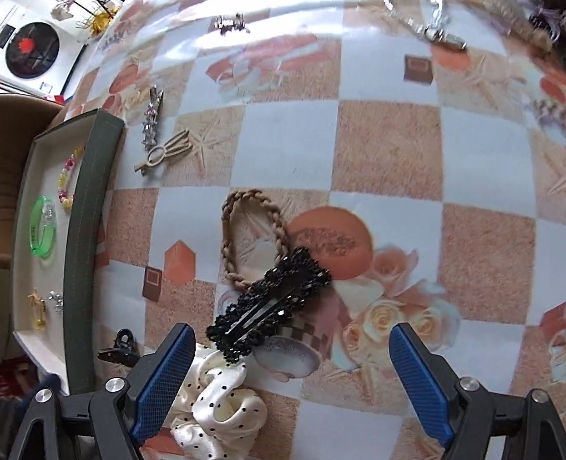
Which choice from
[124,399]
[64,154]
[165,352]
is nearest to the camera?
[124,399]

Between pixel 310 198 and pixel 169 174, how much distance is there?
114 mm

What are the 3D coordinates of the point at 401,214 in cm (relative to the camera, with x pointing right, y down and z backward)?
(6.6, -0.9, -14.6)

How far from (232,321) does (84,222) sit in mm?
175

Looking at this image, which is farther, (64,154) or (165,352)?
(64,154)

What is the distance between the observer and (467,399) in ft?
0.187

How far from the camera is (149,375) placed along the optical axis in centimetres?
7.4

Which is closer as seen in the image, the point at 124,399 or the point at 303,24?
the point at 124,399

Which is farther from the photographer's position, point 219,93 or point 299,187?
point 219,93

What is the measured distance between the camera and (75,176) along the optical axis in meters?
0.250

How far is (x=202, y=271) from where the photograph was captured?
0.182 m

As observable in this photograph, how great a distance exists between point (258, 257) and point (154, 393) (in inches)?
4.26

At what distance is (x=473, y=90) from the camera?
137 millimetres

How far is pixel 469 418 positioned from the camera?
0.049m

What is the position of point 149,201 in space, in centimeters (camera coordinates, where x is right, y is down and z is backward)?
(-10.7, -2.4, -20.7)

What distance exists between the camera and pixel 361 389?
13.8 centimetres

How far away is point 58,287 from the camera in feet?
0.795

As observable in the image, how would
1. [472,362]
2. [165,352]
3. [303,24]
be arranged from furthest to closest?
[303,24], [472,362], [165,352]

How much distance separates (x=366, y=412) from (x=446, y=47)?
0.252 meters

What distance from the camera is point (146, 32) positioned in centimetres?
25.9

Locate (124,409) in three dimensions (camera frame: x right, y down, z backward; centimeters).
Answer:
(-4.7, 5.1, -6.0)

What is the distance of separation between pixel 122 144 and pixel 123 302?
148 mm

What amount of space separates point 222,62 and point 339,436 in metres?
0.293
